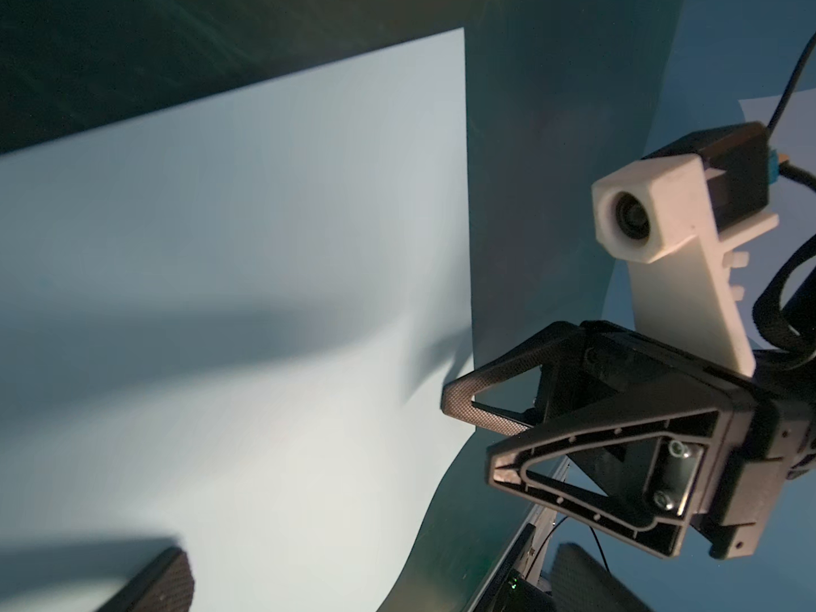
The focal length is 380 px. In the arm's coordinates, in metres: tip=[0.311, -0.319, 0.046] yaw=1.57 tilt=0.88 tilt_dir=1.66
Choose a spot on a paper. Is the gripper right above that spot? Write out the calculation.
Paper: at (154, 316)
Where the gripper would land: (284, 470)
Offset right in the picture ≈ -0.026 m
Offset up in the picture ≈ 0.056 m
Picture right, in the arm's axes = (cos(yaw), sin(yaw)) = (cos(1.57), sin(1.57)) = (0.001, 1.000)
Picture up, in the arm's axes = (-sin(yaw), cos(yaw)) = (-1.000, 0.001)
Move = offset right · picture right + offset up · picture up = -0.026 · (0.001, 1.000) + 0.056 · (-1.000, 0.001) = (-0.056, -0.026) m
New position = tip + move = (0.311, -0.319) + (-0.056, -0.026) = (0.255, -0.345) m
Distance to move = √((-0.056)² + (-0.026)²) = 0.062 m
Lined up (within 0.02 m)? 0.062 ≥ 0.02, so no
